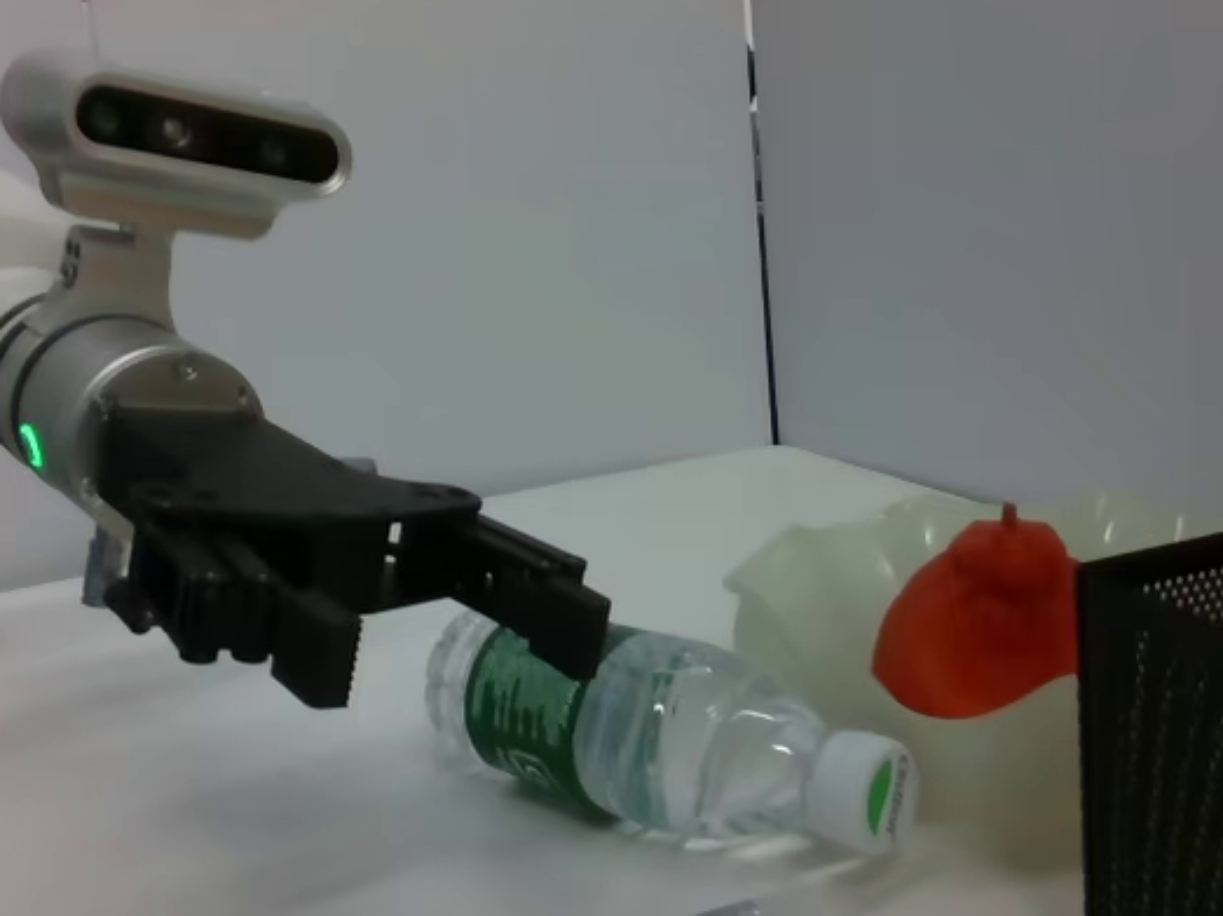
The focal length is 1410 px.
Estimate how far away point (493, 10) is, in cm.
87.4
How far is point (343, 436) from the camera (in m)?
0.893
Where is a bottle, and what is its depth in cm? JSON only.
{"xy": [685, 743], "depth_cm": 42.7}
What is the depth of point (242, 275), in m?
0.855
